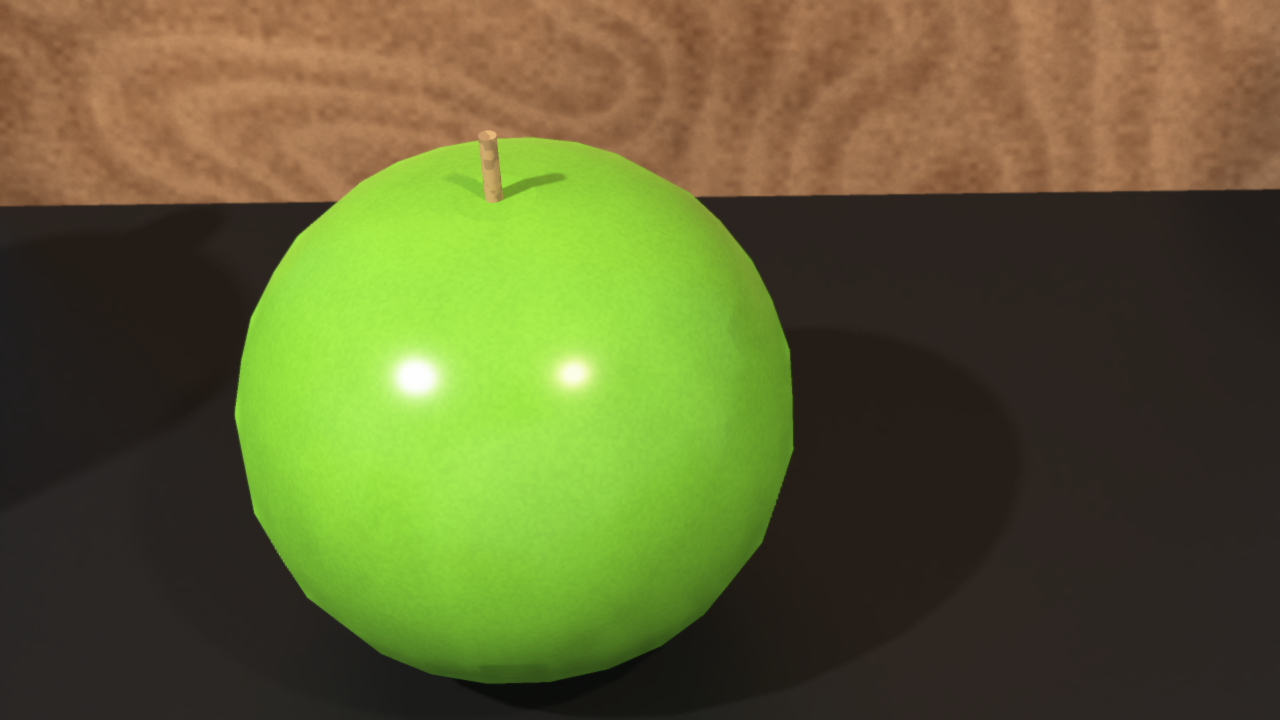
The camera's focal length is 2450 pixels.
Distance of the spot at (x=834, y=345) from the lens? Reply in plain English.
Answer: In camera coordinates, the spot at (x=834, y=345) has a depth of 43 centimetres.
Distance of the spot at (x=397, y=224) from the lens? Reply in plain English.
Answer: In camera coordinates, the spot at (x=397, y=224) has a depth of 34 centimetres.
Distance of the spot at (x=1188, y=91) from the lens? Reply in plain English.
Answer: In camera coordinates, the spot at (x=1188, y=91) has a depth of 45 centimetres.
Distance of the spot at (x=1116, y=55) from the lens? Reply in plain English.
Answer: In camera coordinates, the spot at (x=1116, y=55) has a depth of 44 centimetres.
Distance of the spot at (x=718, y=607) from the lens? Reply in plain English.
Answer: In camera coordinates, the spot at (x=718, y=607) has a depth of 38 centimetres.
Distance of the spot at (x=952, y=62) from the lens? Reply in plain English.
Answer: In camera coordinates, the spot at (x=952, y=62) has a depth of 45 centimetres.
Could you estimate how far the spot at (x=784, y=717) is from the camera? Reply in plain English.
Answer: From where the picture was taken, the spot at (x=784, y=717) is about 36 centimetres away.
